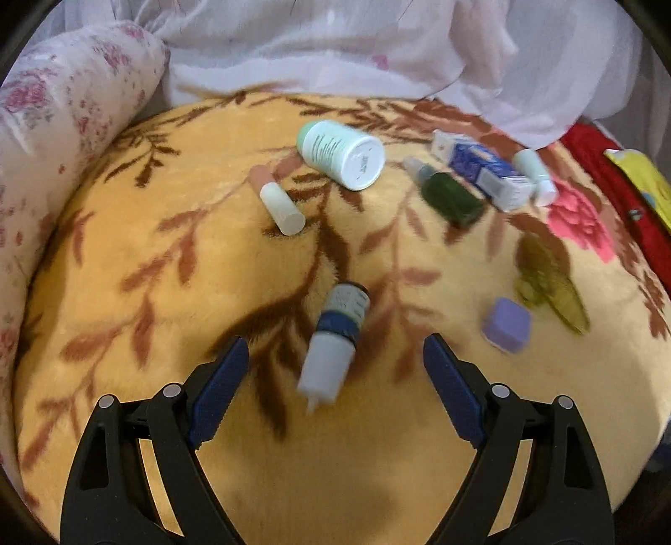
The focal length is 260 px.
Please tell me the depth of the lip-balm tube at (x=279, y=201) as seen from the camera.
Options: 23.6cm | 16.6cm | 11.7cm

16.6cm

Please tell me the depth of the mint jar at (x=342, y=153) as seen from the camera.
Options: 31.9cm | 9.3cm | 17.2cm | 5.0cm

17.2cm

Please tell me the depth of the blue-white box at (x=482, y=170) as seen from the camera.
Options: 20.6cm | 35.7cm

20.6cm

